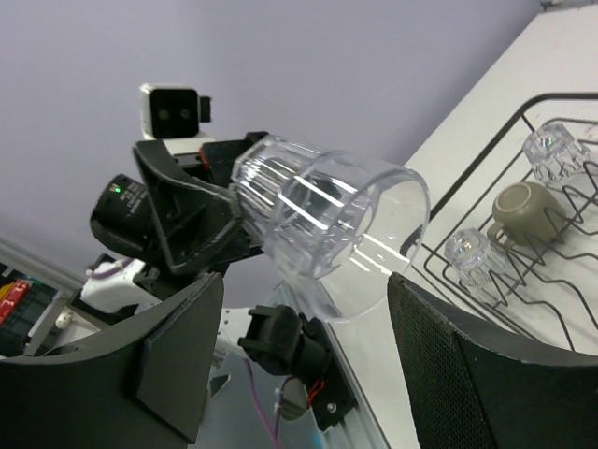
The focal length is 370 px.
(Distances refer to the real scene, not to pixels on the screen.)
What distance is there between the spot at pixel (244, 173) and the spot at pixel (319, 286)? Approx. 7.1 centimeters
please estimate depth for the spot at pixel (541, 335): Approx. 38.2 centimeters
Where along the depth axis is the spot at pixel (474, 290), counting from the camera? Approx. 47.4 centimeters
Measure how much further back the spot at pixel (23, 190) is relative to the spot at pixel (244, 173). Approx. 44.6 centimeters
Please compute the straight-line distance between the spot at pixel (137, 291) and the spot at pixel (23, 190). Approx. 35.7 centimeters
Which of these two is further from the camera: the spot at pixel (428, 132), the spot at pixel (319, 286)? The spot at pixel (428, 132)
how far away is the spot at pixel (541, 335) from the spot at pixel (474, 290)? Approx. 10.2 centimeters
